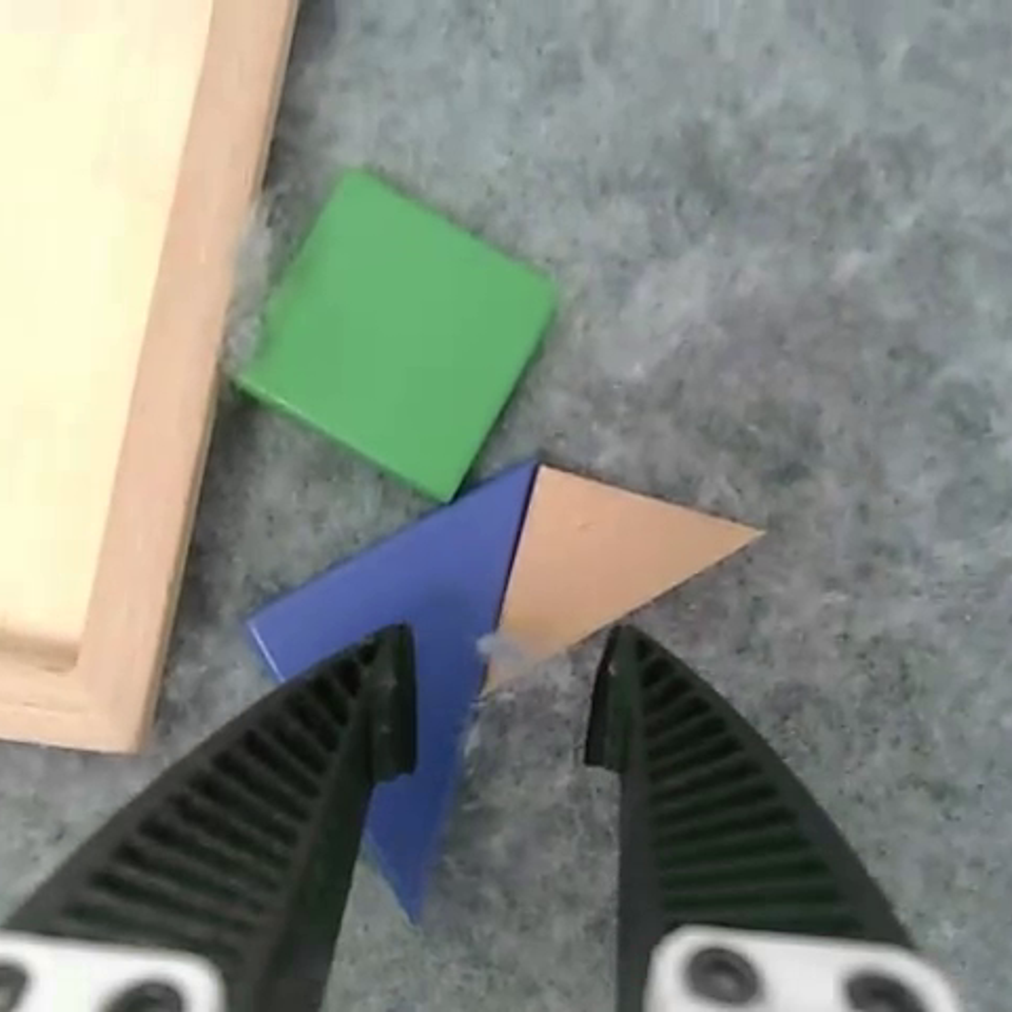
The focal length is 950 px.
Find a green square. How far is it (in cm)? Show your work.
Location: (403, 325)
Opposite edges: (287, 271), (507, 395)
Span in pixels = sqrt((507 - 287)^2 + (395 - 271)^2) = 253 px
Actual span: about 3.6 cm
Distance = focal length * actual span / span in pixels = 950 * 3.6 / 253 = 13.5 cm
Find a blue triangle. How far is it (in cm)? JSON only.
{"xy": [435, 578], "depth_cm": 13.5}
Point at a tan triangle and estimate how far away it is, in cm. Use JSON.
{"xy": [604, 549], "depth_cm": 13.9}
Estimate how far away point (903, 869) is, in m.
0.153
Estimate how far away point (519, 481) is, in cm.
13.7
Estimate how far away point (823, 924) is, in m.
0.083
